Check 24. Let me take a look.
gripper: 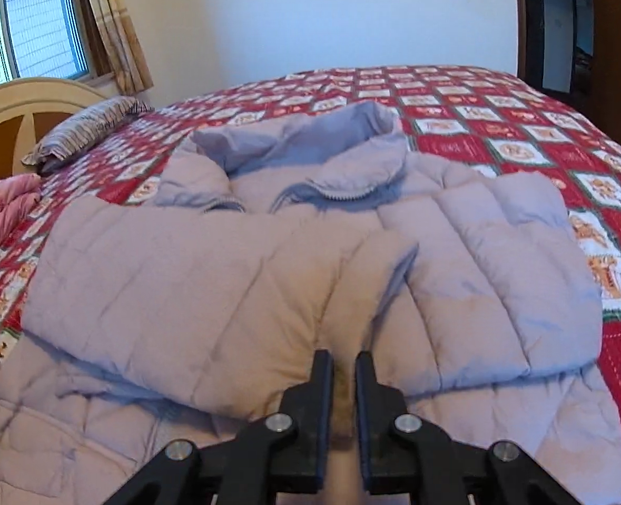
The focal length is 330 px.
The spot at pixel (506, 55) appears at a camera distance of 1564 mm.
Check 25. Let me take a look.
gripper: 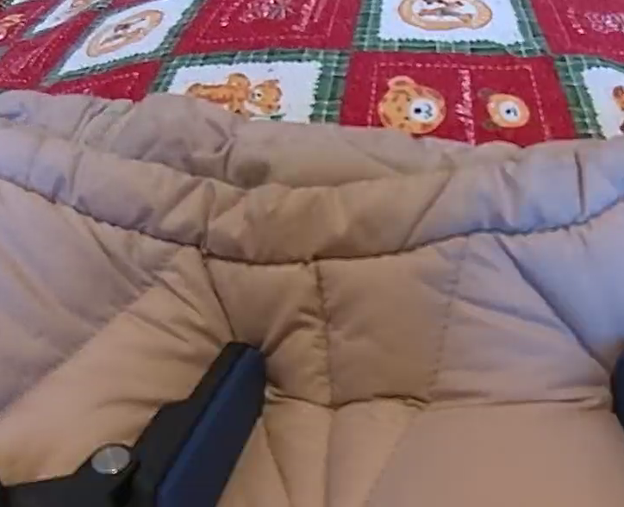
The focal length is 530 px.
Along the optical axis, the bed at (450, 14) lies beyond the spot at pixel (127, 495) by 182 mm.
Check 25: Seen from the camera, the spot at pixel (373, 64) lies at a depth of 231 mm.
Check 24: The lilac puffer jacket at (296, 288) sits 147 mm from the camera.
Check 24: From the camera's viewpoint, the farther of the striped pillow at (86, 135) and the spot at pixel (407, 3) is the spot at pixel (407, 3).
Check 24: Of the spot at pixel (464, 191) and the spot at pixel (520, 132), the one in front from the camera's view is the spot at pixel (464, 191).
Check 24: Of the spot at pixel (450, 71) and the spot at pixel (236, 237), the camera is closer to the spot at pixel (236, 237).
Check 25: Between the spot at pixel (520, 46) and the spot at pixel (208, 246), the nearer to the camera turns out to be the spot at pixel (208, 246).
